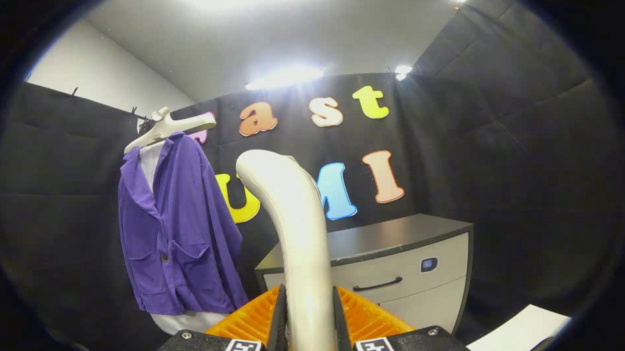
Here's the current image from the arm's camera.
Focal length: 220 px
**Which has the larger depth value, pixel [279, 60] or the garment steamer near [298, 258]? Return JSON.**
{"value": "pixel [279, 60]"}

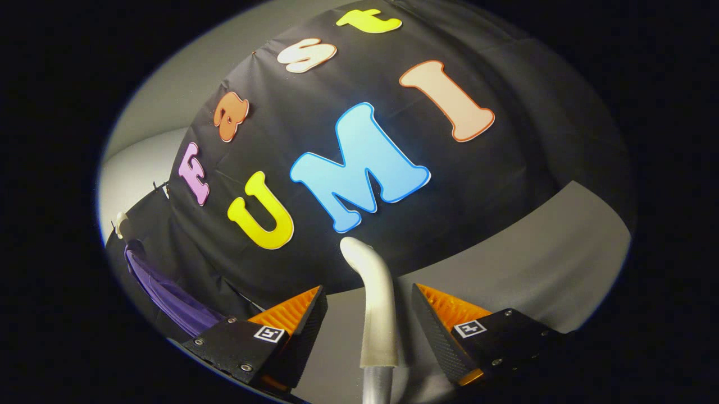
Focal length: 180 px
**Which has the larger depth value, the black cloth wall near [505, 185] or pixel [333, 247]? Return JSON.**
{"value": "pixel [333, 247]"}

